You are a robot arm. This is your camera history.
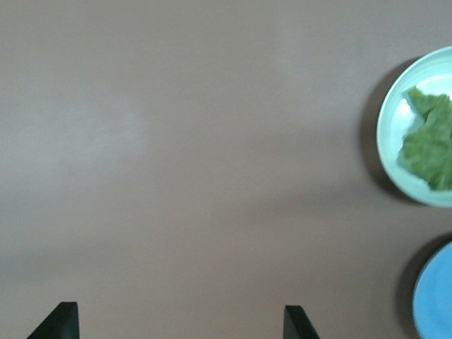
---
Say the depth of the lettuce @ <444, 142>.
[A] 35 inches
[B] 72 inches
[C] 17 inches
[C] 17 inches
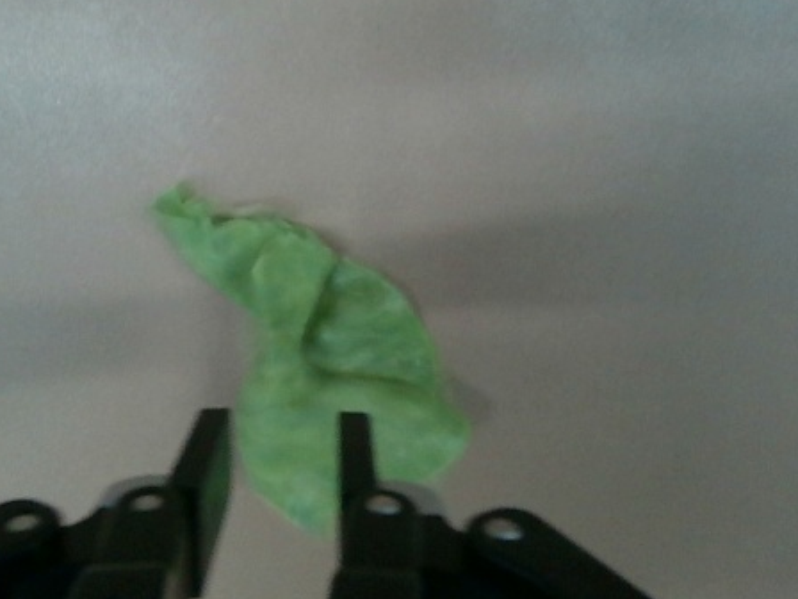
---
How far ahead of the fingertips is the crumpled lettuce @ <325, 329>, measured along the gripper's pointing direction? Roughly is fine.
4 inches
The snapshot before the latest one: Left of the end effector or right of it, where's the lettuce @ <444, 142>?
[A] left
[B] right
[B] right
